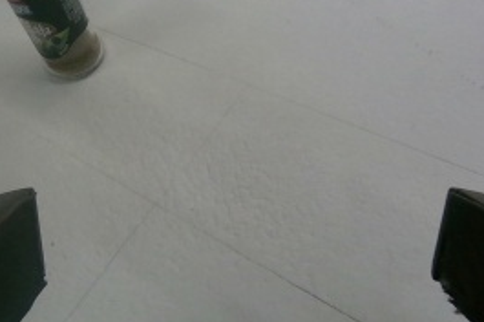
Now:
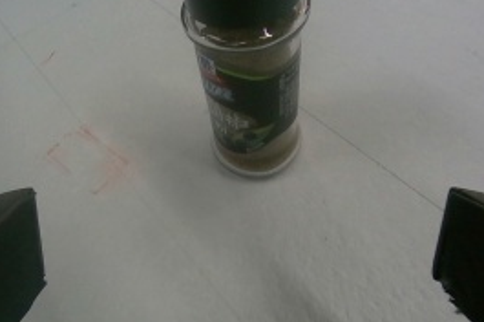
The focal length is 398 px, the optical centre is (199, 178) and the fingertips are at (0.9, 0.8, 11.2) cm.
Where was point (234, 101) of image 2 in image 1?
[33, 13]
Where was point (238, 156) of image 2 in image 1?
[57, 62]
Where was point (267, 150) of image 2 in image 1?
[74, 51]
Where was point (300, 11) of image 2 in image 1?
out of view
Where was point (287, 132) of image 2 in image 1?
[84, 35]
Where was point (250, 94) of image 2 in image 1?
[40, 5]
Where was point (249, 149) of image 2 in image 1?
[60, 52]
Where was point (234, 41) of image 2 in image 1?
out of view
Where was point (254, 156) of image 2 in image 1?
[68, 58]
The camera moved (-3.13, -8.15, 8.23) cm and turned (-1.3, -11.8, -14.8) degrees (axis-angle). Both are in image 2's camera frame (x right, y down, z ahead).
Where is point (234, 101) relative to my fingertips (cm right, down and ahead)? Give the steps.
Same point in image 1: (33, 13)
Lens distortion: small
Corrected for the turn = (33, 13) rotated by (1.3, 11.8, 14.8) degrees = (166, -14)
Shift in y = -14 - 101 = -115 px
Pixels from centre = -14 - 178 = -192 px
Depth = (focal length * move down - pixels from centre * move ahead) / shift = (398 * (-8.15) - (-192) * 8.23) / (-115) = (-3243.7 - (-1580.16)) / (-115) = -1663.54 / (-115) = 14.5 cm
Right of the camera = (x - centre x) * depth / focal length = (234 - 199) * 14.5 / 398 = 1.3 cm
Down from the camera = (y - centre y) * depth / focal length = (101 - 178) * 14.5 / 398 = -2.8 cm
From the fingertips = (right, down, depth) - fingertips = (1.3, -2.8, 14.5) - (0.9, 0.8, 11.2) = (0.4, -3.6, 3.3) cm
Between the fingers? no
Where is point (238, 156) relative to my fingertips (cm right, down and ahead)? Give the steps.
Same point in image 1: (57, 62)
Lens distortion: small
Corrected for the turn = (57, 62) rotated by (1.3, 11.8, 14.8) degrees = (176, 36)
Shift in y = 36 - 156 = -120 px
Pixels from centre = 36 - 178 = -142 px
Depth = (focal length * move down - pixels from centre * move ahead) / shift = (398 * (-8.15) - (-142) * 8.23) / (-120) = (-3243.7 - (-1168.66)) / (-120) = -2075.04 / (-120) = 17.3 cm
Right of the camera = (x - centre x) * depth / focal length = (238 - 199) * 17.3 / 398 = 1.7 cm
Down from the camera = (y - centre y) * depth / focal length = (156 - 178) * 17.3 / 398 = -1.0 cm
From the fingertips = (right, down, depth) - fingertips = (1.7, -1.0, 17.3) - (0.9, 0.8, 11.2) = (0.8, -1.8, 6.1) cm
Between the fingers? no
